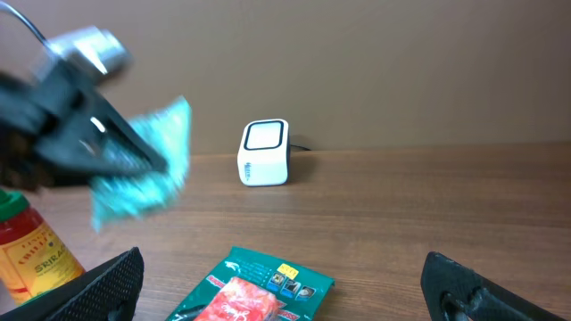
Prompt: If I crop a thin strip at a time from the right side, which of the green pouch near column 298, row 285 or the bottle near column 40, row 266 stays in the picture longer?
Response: the bottle

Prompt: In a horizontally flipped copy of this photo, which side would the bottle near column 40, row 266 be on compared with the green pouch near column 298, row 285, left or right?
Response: right

